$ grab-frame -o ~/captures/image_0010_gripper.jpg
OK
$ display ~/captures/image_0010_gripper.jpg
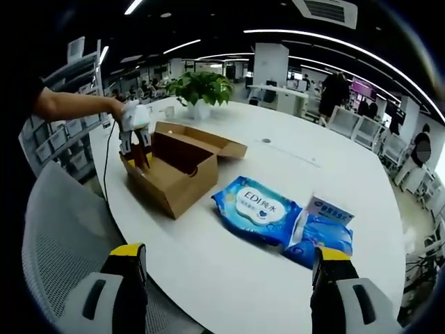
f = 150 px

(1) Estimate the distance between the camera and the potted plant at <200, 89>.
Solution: It's 653 mm away.
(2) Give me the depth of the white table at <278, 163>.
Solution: It's roughly 468 mm from the lens.
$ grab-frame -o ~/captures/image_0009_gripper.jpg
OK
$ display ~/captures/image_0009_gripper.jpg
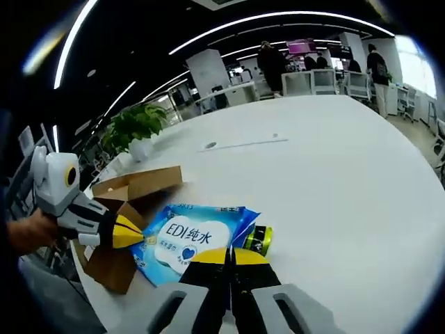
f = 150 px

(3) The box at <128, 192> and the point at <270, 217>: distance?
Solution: They're about 230 mm apart.
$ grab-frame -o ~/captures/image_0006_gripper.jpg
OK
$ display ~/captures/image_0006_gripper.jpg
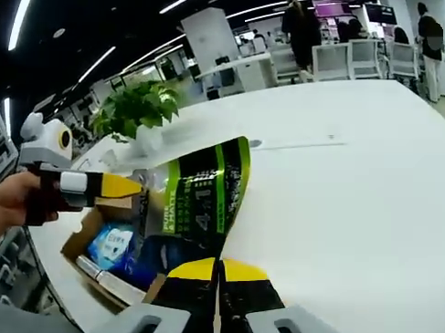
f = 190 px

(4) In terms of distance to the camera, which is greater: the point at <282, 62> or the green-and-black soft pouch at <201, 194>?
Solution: The point at <282, 62> is farther.
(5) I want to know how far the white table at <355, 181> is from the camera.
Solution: I'd say 302 mm.
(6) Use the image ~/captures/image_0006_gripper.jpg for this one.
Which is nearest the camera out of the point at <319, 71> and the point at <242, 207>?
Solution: The point at <242, 207> is closer to the camera.
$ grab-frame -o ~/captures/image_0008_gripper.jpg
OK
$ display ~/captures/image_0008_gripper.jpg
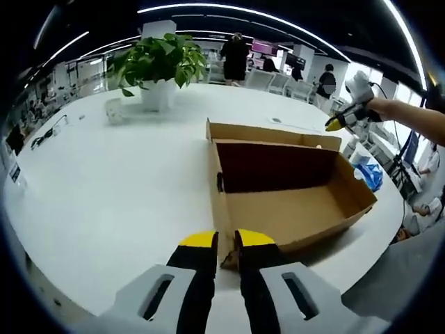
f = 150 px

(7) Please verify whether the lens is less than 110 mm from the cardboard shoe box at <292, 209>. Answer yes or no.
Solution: no
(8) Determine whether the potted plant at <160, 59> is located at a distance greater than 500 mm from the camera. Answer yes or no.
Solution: no
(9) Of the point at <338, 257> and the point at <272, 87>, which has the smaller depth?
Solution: The point at <338, 257> is closer.
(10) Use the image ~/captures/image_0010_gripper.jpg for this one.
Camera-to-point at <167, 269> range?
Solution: The depth is 215 mm.
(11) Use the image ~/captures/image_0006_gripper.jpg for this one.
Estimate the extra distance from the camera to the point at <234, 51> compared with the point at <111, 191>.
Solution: by 4667 mm
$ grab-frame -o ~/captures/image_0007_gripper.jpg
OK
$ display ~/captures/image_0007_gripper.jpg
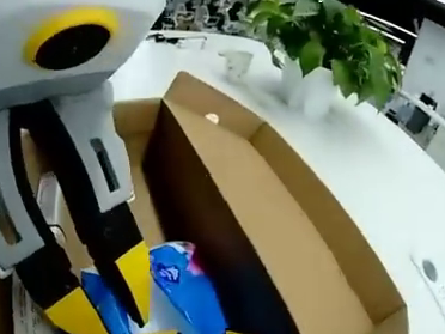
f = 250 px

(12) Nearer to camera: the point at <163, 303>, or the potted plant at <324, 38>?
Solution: Closer: the point at <163, 303>
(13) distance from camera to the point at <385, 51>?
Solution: Its depth is about 428 mm.
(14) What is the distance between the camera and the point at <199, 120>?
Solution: About 281 mm from the camera.
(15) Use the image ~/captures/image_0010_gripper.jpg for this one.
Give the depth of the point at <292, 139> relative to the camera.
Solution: That's 625 mm.
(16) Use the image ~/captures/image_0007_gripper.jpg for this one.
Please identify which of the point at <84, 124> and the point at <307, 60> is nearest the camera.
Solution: Closer: the point at <84, 124>
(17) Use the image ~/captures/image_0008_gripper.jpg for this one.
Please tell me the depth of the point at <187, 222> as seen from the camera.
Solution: Approximately 203 mm.
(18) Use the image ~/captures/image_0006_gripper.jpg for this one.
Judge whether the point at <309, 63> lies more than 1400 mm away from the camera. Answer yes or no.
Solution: yes
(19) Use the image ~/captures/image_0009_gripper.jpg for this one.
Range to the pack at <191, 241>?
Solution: Maybe 150 mm.
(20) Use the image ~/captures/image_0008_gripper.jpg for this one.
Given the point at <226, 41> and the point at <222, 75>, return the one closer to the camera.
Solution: It's the point at <226, 41>.
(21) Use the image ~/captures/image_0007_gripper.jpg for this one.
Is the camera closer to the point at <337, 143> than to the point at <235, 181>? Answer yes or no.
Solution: no
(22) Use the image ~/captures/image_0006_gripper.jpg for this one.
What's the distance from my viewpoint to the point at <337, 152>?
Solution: It's about 383 mm away.
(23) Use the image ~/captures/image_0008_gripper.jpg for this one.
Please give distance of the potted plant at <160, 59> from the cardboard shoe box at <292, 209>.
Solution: The distance is about 517 mm.
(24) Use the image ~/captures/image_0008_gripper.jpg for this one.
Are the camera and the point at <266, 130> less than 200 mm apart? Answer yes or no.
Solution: no
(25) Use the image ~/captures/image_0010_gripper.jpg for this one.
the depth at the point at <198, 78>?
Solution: The depth is 613 mm.
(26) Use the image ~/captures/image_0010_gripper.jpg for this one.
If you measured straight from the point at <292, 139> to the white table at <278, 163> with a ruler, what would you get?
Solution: Somewhere around 245 mm.
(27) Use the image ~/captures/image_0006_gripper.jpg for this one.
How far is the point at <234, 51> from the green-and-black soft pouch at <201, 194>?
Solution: Around 5778 mm.
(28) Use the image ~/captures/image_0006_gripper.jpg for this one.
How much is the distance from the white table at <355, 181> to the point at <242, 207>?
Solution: I get 225 mm.
